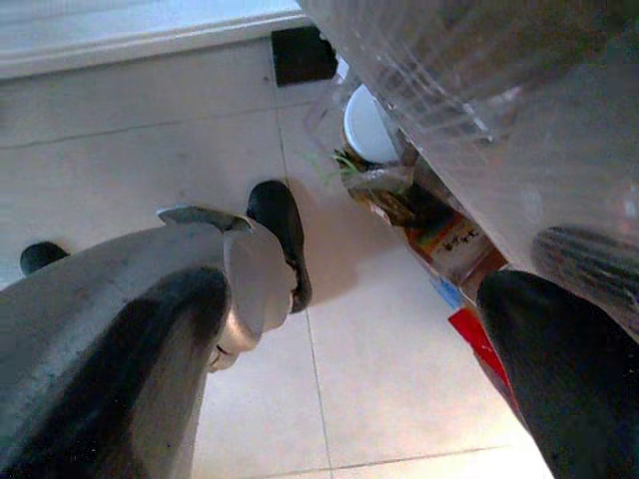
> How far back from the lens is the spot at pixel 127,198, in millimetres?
Around 602 millimetres
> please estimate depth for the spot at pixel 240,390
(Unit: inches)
Around 25.9 inches
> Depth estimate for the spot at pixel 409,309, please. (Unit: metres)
Around 0.630 metres
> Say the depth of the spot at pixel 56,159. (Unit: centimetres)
Around 59.0 centimetres
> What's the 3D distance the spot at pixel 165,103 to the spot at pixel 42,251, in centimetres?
Around 28.5 centimetres
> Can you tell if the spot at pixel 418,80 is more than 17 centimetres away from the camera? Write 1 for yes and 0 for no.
0
